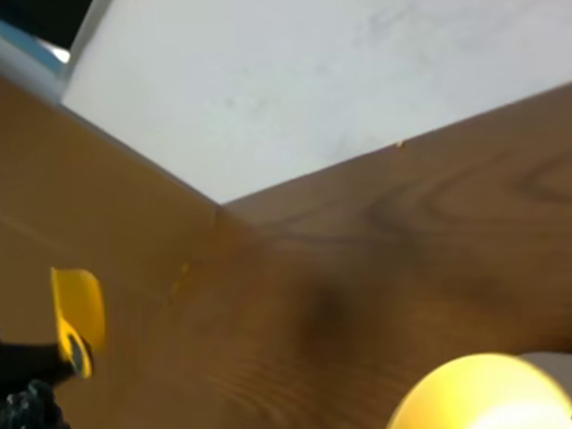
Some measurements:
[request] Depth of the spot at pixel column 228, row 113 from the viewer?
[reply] In this image, the depth of the spot at pixel column 228, row 113 is roughly 73.1 centimeters.
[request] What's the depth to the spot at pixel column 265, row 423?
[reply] The image puts the spot at pixel column 265, row 423 at a depth of 53.7 centimeters.
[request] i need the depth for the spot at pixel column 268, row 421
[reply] The range from the camera to the spot at pixel column 268, row 421 is 53.4 centimeters.
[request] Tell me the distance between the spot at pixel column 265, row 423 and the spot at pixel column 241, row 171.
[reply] The segment joining the spot at pixel column 265, row 423 and the spot at pixel column 241, row 171 has a length of 45.1 centimeters.
